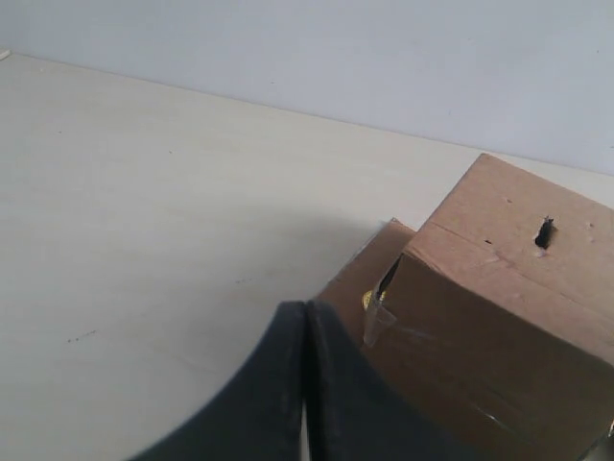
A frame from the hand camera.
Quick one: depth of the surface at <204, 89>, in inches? 26.0in
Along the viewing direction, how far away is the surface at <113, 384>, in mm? 289mm
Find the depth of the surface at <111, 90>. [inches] 24.0in
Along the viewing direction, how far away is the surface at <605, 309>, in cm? 27.2cm
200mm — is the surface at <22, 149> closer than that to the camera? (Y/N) N
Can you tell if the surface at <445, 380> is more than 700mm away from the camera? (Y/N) N
